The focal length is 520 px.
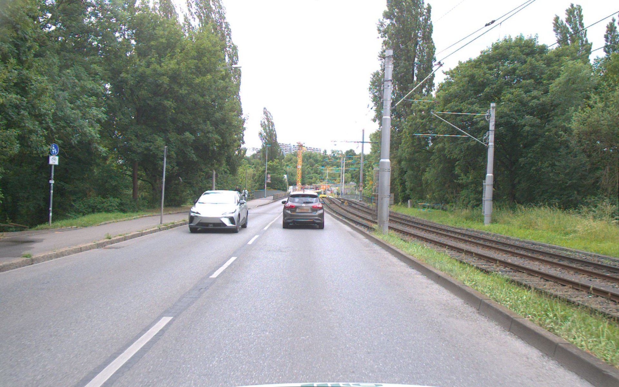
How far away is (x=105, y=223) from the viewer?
20194 millimetres

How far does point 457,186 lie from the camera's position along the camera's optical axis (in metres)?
52.2

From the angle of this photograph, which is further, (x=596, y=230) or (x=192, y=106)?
(x=192, y=106)

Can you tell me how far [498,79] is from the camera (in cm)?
3610

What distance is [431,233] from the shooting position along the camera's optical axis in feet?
89.1

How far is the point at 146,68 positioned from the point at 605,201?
84.3ft

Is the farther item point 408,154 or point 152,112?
point 408,154

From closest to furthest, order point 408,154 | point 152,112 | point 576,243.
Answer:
point 576,243 < point 152,112 < point 408,154

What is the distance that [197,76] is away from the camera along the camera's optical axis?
101 ft

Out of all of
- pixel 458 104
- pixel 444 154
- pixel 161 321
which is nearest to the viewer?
pixel 161 321

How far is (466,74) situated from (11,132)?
103ft

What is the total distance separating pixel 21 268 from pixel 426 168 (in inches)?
1741

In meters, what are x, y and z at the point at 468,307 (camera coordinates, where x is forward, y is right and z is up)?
(7.06, 2.09, -1.52)

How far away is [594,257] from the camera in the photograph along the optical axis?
18.5 metres

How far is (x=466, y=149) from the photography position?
3613 centimetres

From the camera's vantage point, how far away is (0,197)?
1366 centimetres

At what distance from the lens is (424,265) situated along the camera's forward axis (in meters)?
10.3

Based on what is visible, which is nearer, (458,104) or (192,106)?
(192,106)

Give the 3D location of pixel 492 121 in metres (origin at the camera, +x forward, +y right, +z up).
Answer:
(31.27, 10.69, 3.96)

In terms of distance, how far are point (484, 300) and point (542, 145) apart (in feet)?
115

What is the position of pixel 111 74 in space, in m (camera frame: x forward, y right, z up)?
(27.50, -10.73, 5.85)

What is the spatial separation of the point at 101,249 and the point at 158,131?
56.4 feet

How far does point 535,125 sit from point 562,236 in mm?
11170
